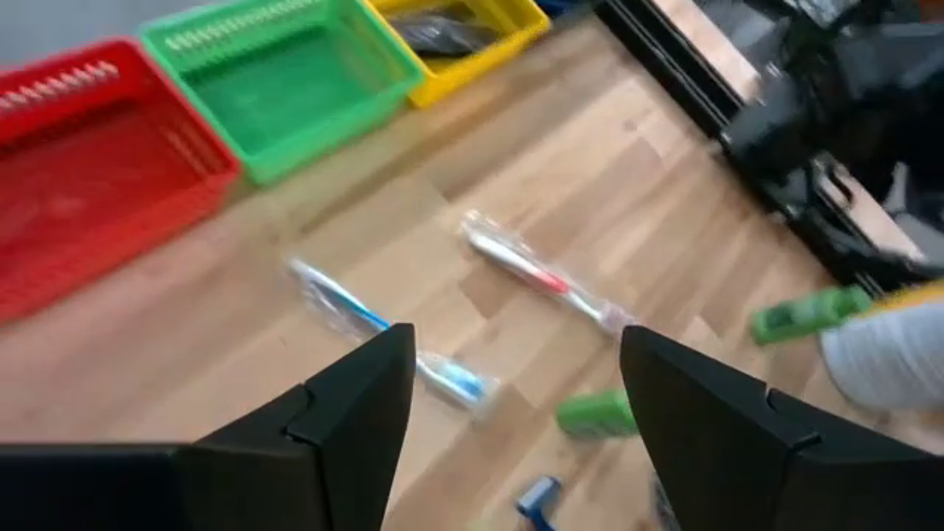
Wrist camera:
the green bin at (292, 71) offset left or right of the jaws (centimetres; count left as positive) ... +16
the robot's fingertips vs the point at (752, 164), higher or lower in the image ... lower
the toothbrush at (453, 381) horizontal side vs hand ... left
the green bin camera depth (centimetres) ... 38
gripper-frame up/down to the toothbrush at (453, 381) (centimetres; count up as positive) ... -13
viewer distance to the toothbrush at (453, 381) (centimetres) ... 33
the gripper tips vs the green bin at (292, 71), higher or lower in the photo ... lower
